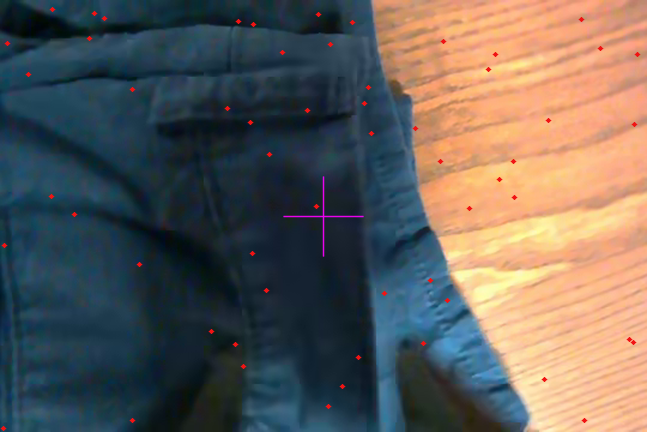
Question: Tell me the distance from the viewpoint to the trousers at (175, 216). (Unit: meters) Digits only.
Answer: 0.151

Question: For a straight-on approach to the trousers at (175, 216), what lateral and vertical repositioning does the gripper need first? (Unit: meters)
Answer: 0.056 to the left, 0.006 up

